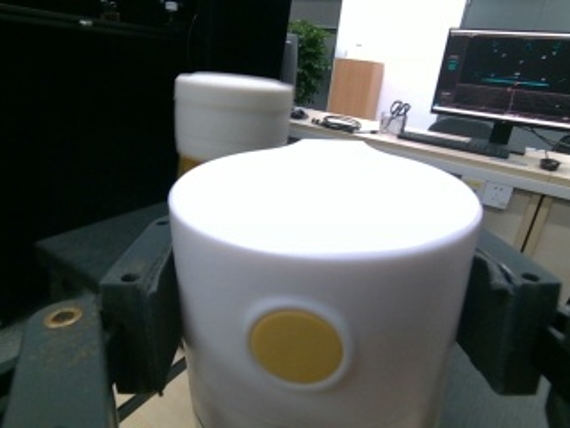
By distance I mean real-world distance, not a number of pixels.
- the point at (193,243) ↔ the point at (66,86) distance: 1385 mm
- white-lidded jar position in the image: (317,295)
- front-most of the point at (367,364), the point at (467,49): the point at (367,364)
